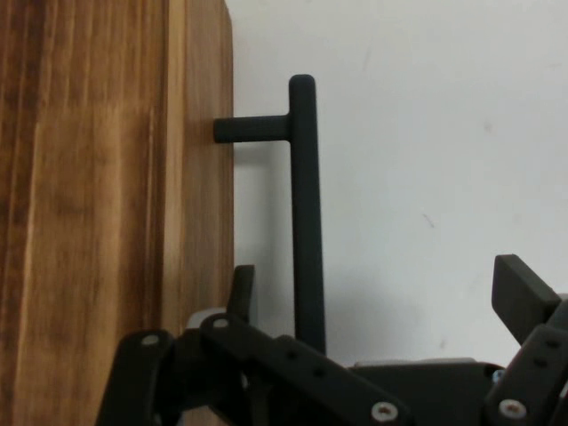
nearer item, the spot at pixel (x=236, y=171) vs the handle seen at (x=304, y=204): the handle seen at (x=304, y=204)
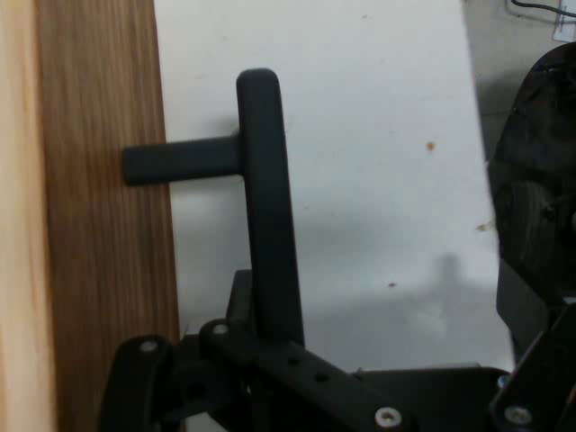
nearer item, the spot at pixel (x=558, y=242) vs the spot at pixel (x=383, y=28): the spot at pixel (x=383, y=28)
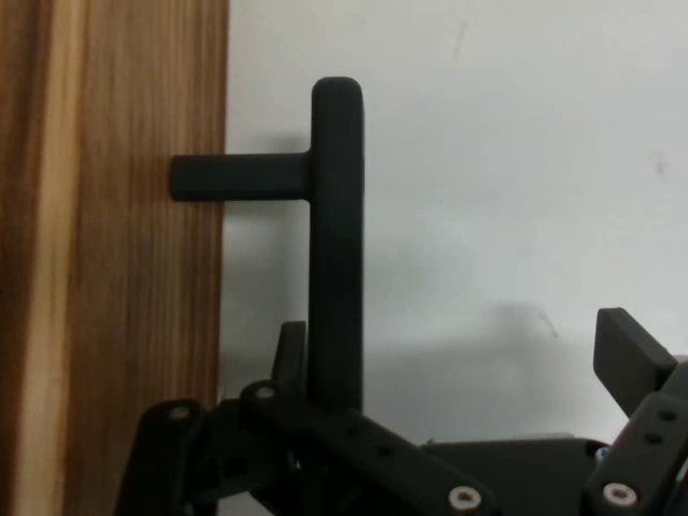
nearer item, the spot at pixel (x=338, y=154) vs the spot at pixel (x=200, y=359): the spot at pixel (x=338, y=154)
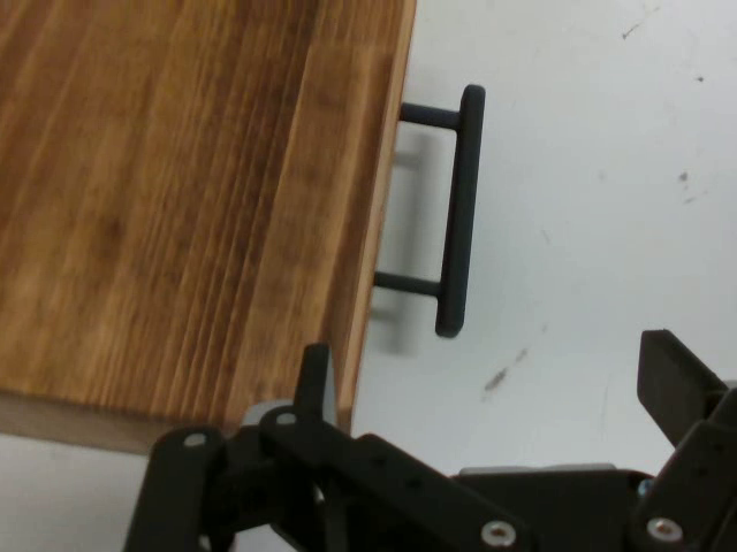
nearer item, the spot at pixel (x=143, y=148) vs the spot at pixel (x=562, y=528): the spot at pixel (x=562, y=528)
